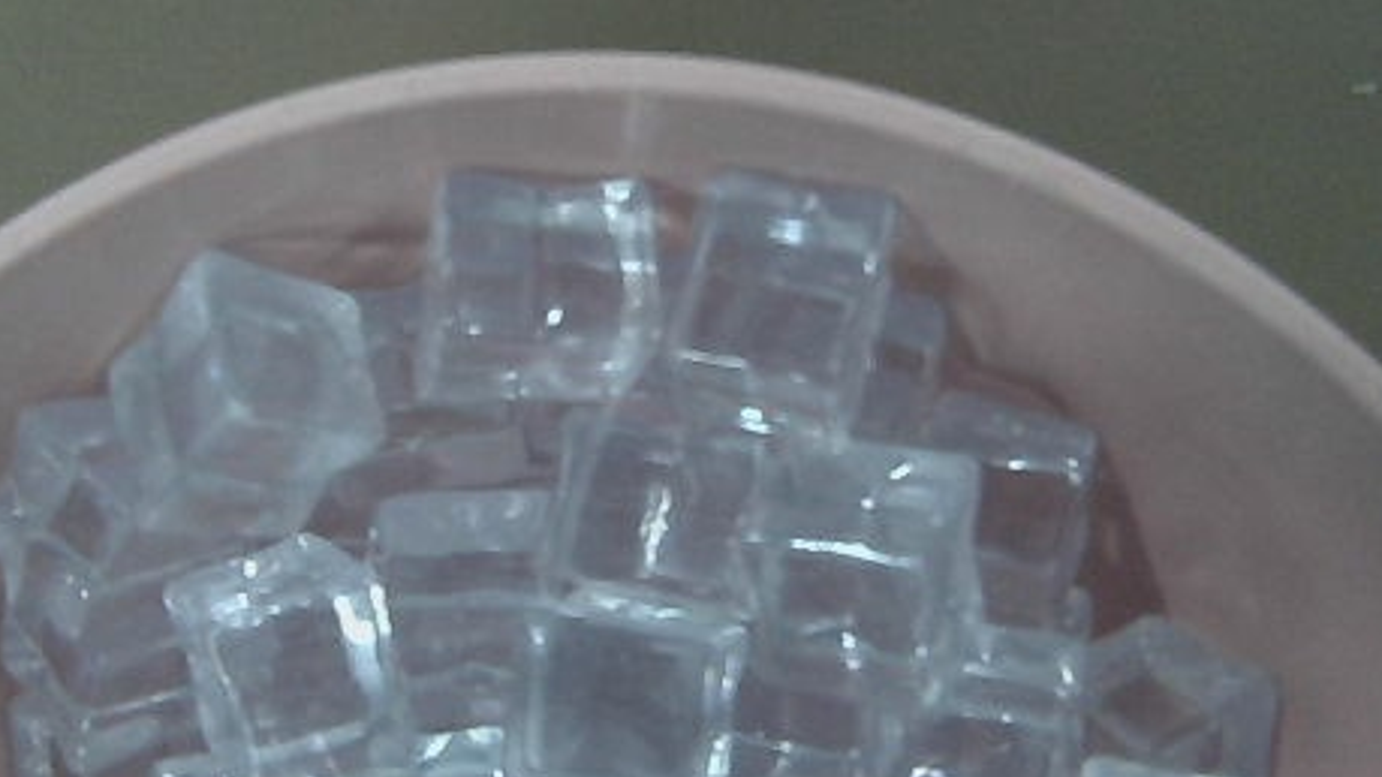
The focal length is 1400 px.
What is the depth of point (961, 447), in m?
0.17
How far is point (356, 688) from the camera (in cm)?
16.5
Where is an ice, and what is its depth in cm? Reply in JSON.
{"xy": [540, 281], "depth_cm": 15.2}
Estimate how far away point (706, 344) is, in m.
0.15
